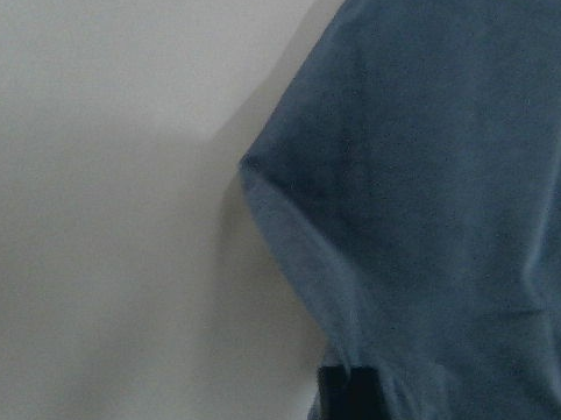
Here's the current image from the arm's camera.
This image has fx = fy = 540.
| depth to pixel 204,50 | 20 centimetres |
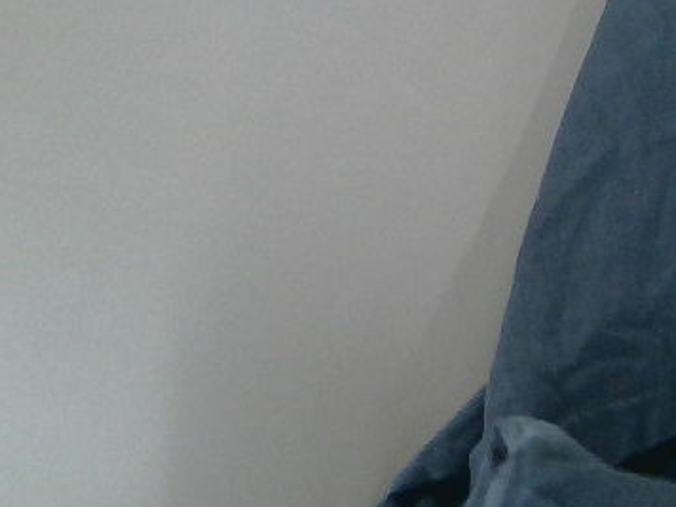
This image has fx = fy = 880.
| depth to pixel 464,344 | 34 centimetres |
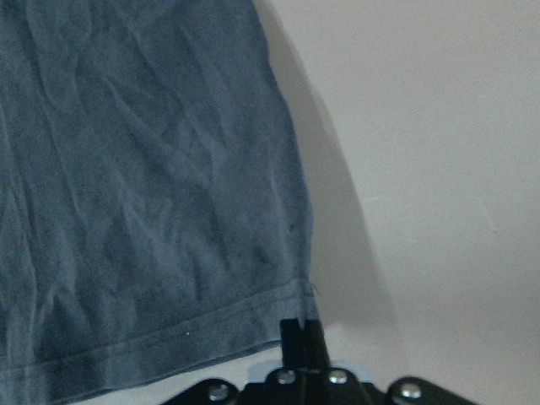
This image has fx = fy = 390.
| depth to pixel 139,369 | 20 centimetres |
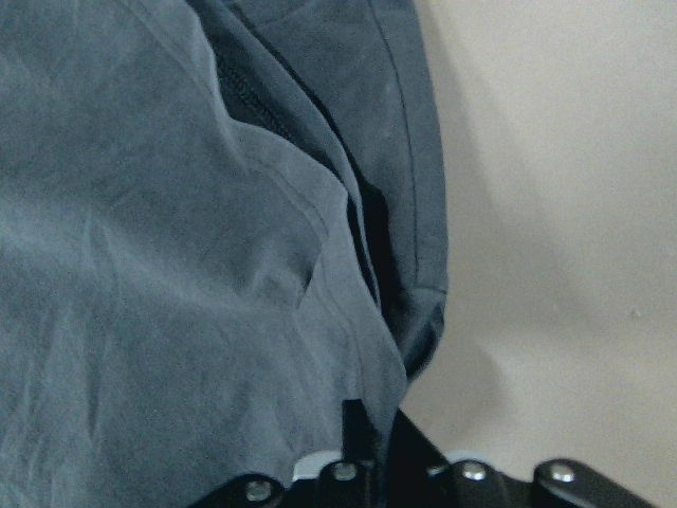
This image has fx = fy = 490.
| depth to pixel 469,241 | 21 centimetres |
